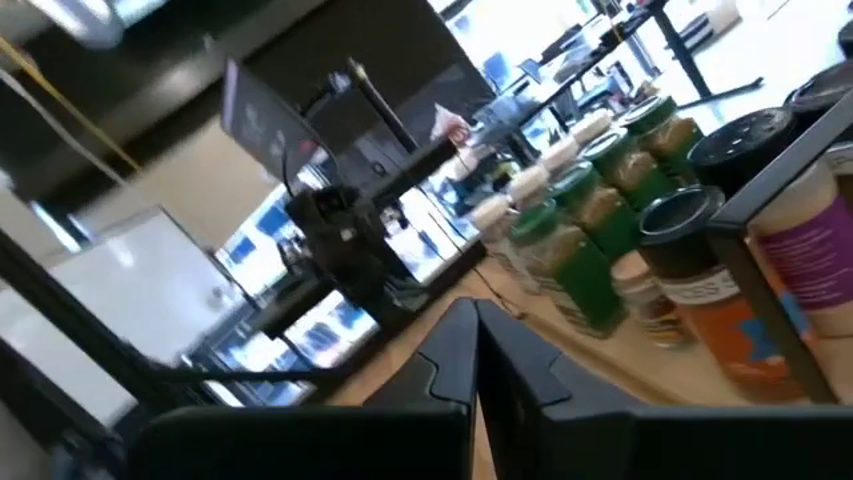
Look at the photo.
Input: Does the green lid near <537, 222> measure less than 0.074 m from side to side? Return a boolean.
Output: true
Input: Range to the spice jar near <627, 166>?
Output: 0.332 m, roughly.
